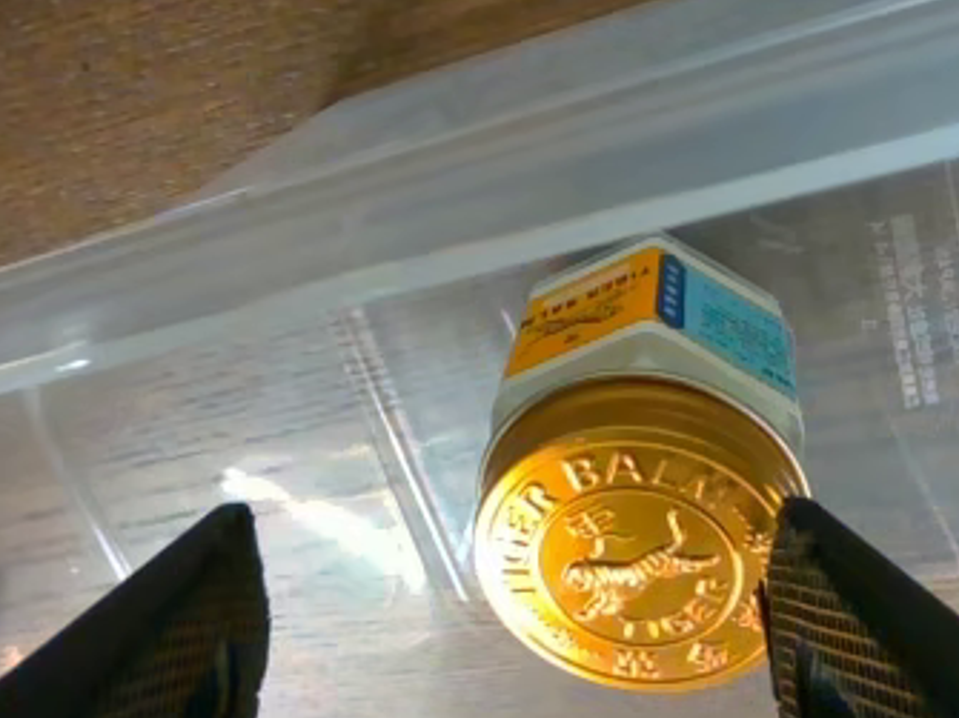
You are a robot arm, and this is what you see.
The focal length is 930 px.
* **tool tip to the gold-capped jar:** 2 cm
